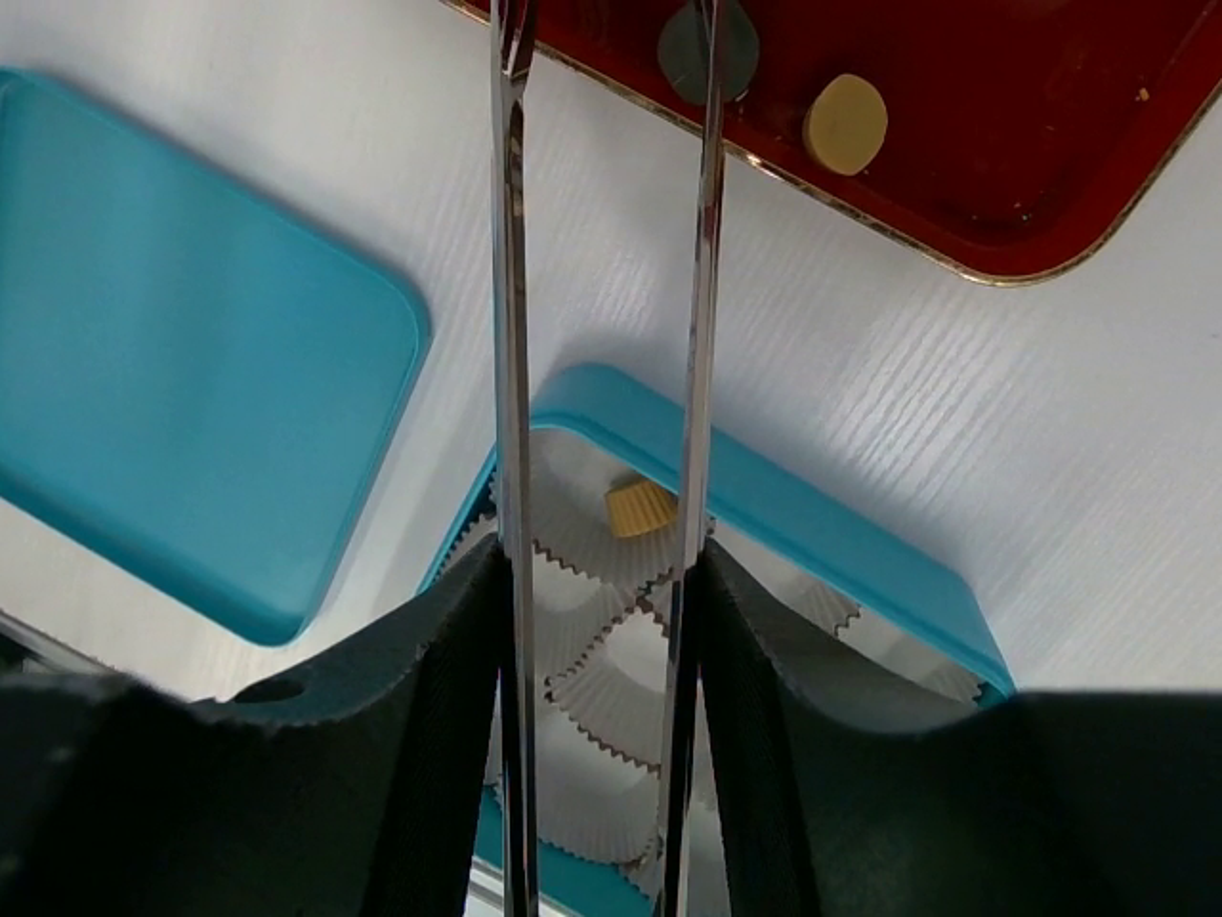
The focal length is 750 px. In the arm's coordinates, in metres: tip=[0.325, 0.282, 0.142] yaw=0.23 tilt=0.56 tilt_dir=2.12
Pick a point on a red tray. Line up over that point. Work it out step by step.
Red tray: at (1041, 113)
Going straight down, the gripper lands at: (673, 395)
Error right in the picture ≈ 0.104 m
Error up in the picture ≈ 0.089 m
Picture right, in the arm's axes = (cos(yaw), sin(yaw)) = (cos(0.23), sin(0.23)) = (0.974, 0.228)
Picture up, in the arm's axes = (-sin(yaw), cos(yaw)) = (-0.228, 0.974)
Move = error right * picture right + error up * picture up = 0.104 * (0.974, 0.228) + 0.089 * (-0.228, 0.974) = (0.081, 0.110) m
New position = tip + move = (0.325, 0.282) + (0.081, 0.110) = (0.406, 0.392) m
Length of the move = sqrt(0.081^2 + 0.110^2) = 0.137 m
Lined up before the move (within 0.02 m)? 0.137 >= 0.02, so no
